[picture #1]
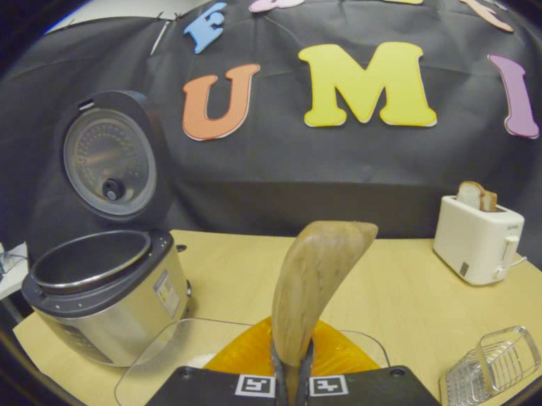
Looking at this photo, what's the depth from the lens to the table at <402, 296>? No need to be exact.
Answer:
I'd estimate 13 in.
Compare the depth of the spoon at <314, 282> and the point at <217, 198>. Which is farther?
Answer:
The point at <217, 198>.
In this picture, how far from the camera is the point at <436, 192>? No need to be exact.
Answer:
Depth: 20 in.
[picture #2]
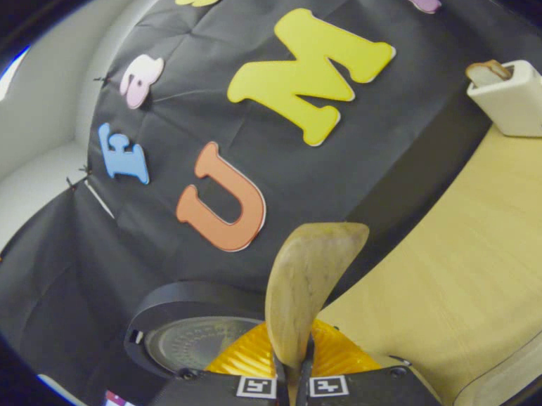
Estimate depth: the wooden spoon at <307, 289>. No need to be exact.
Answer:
Estimated at 3 in.
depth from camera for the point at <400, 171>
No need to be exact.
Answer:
Depth: 20 in.
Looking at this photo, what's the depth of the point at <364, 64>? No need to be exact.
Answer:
The depth is 17 in.
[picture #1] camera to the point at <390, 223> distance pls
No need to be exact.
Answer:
Roughly 23 in from the viewpoint.
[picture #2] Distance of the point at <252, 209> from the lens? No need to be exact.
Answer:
The camera is 27 in from the point at <252, 209>.
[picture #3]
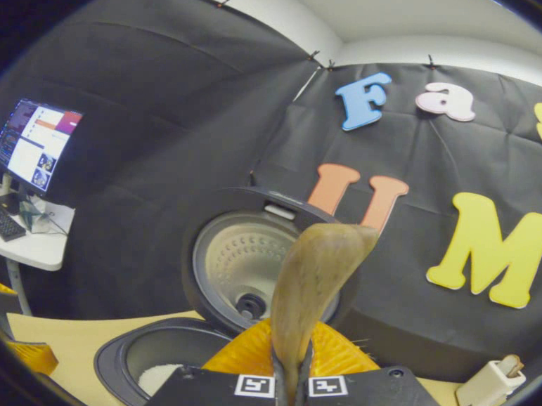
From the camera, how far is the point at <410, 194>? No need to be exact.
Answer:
19 in.
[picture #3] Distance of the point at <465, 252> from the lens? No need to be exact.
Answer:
15 in or so.
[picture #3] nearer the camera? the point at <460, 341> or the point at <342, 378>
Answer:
the point at <342, 378>
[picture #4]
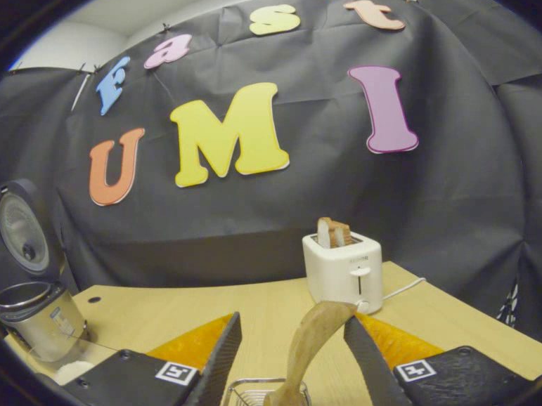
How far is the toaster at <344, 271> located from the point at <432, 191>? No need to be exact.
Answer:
That's roughly 16 in.
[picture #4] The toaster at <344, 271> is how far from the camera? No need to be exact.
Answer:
About 13 in.
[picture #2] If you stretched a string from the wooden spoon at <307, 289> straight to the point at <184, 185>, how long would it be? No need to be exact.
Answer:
About 28 in apart.
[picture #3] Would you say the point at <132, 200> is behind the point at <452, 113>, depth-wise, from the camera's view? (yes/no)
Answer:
yes
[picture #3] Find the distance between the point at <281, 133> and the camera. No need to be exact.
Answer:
Roughly 28 in from the viewpoint.
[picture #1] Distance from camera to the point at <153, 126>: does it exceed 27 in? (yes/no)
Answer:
no
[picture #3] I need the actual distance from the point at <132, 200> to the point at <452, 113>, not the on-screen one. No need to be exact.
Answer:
Best guess: 40 in.
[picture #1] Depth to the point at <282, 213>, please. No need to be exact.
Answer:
Roughly 28 in from the viewpoint.
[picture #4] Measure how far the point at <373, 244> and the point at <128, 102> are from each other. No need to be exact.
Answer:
I get 41 in.
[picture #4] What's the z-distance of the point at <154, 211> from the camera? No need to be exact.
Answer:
Depth: 27 in.
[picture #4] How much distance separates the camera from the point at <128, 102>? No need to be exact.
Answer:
Roughly 30 in from the viewpoint.
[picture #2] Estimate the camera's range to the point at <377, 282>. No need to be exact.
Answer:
Around 20 in.
